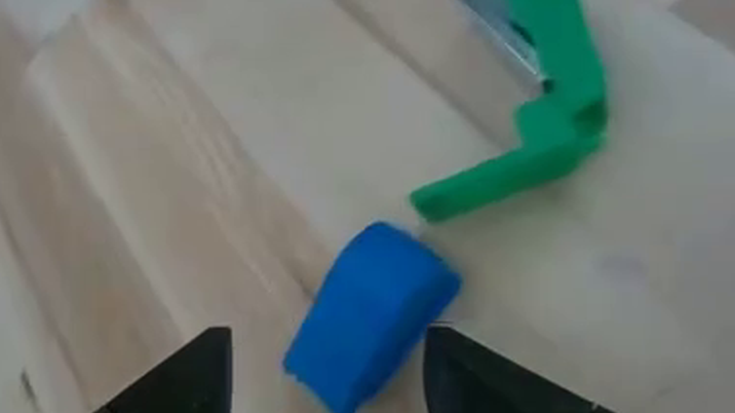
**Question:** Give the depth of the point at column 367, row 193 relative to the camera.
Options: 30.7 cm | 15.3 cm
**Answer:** 15.3 cm

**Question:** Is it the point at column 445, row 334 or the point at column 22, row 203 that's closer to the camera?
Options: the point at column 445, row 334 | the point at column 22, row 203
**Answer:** the point at column 445, row 334

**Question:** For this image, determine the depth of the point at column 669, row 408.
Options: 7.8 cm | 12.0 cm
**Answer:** 12.0 cm

